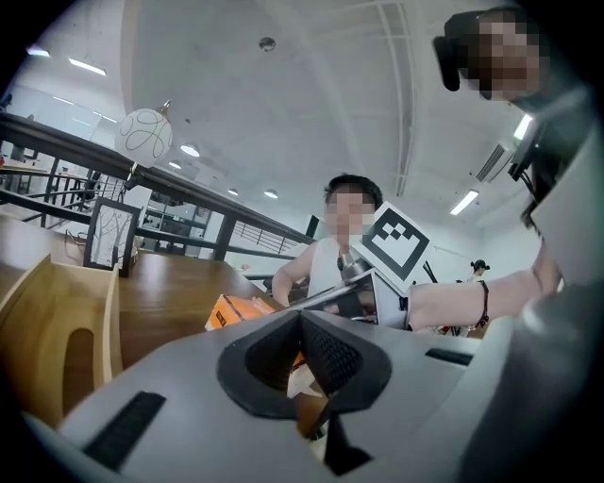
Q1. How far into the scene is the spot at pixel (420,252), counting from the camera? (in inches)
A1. ~4.1 inches

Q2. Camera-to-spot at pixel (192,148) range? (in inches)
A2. ~96.9 inches

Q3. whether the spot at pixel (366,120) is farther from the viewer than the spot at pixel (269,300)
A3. Yes

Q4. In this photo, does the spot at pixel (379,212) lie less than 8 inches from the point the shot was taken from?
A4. Yes

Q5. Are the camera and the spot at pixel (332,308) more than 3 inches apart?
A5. Yes

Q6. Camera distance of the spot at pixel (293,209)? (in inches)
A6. ~246.1 inches

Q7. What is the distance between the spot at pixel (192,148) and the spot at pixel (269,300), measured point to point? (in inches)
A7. ~152.8 inches

